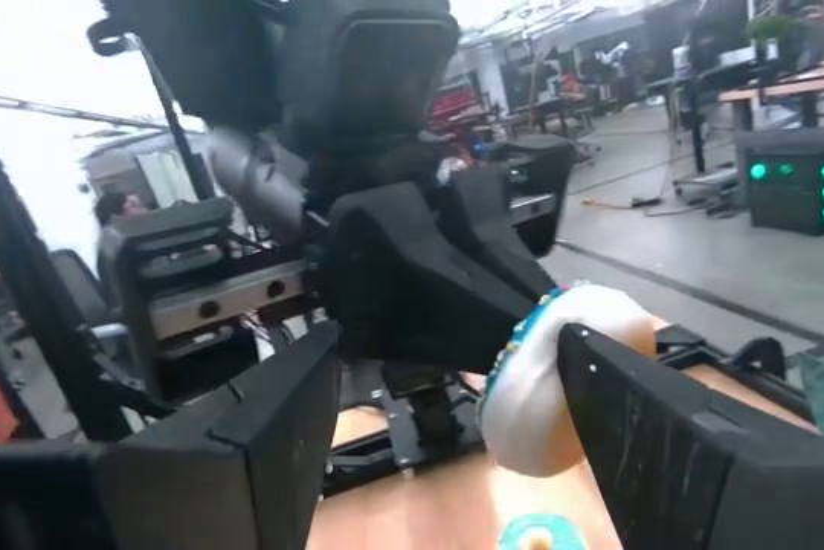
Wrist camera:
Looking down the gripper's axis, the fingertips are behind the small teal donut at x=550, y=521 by 0.246 m.
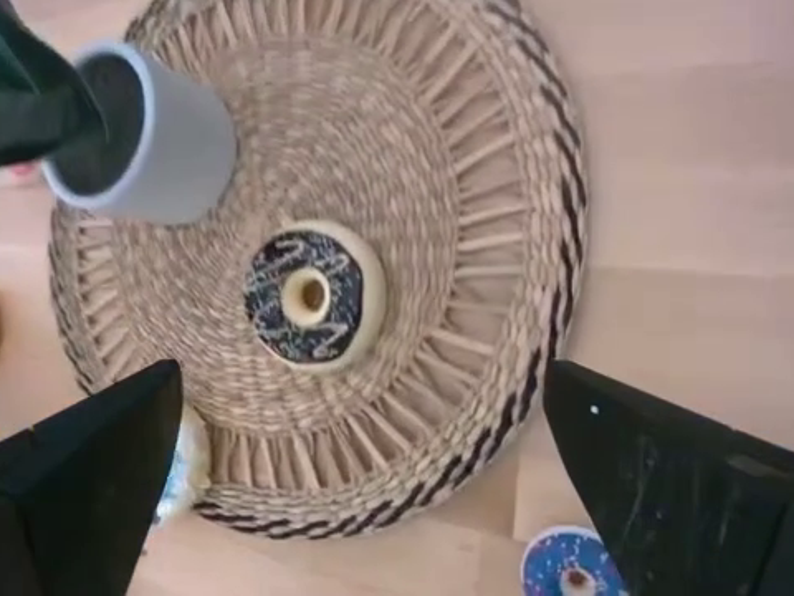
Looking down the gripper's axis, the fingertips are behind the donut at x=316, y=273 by 0.177 m.
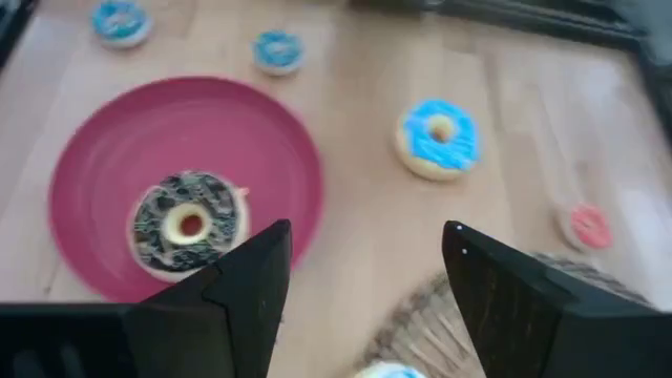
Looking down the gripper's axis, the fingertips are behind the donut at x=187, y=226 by 0.123 m.
